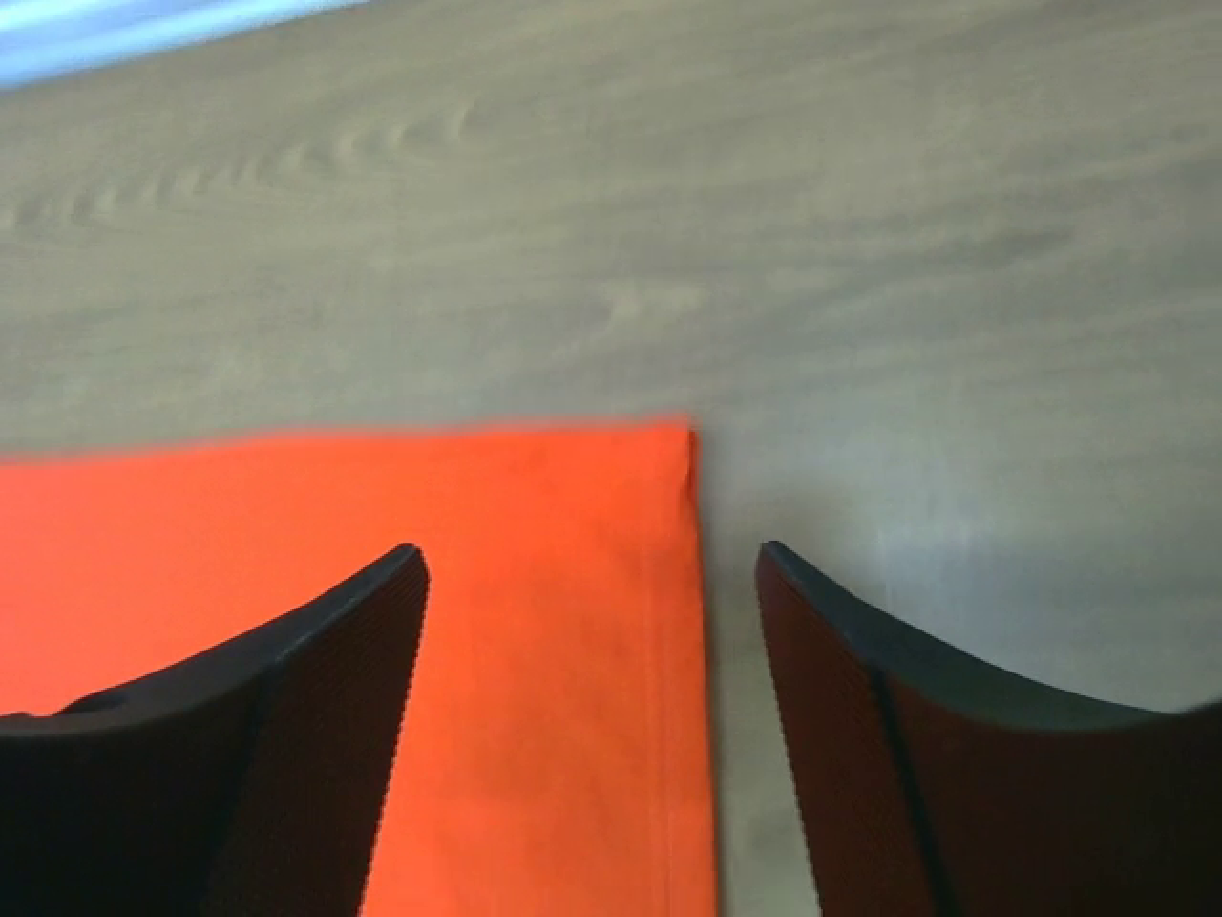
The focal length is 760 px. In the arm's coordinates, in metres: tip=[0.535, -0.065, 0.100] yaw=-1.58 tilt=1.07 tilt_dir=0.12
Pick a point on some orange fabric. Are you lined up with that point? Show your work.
Orange fabric: pixel (548, 788)
Spot straight below the gripper: (660, 575)
Offset right in the image ≈ -0.034 m
Offset up in the image ≈ -0.060 m
Image right, in the arm's axes = (cos(yaw), sin(yaw)) = (cos(-1.58), sin(-1.58)) = (-0.009, -1.000)
Image up, in the arm's axes = (-sin(yaw), cos(yaw)) = (1.000, -0.009)
Move = offset right × image right + offset up × image up = -0.034 × (-0.009, -1.000) + (-0.060) × (1.000, -0.009) = (-0.060, 0.035) m
Goal = tip + move = (0.535, -0.065) + (-0.060, 0.035) = (0.475, -0.030) m
Length of the move = √((-0.060)² + 0.035²) = 0.069 m
Lined up (within 0.02 m)? 0.069 ≥ 0.02, so no
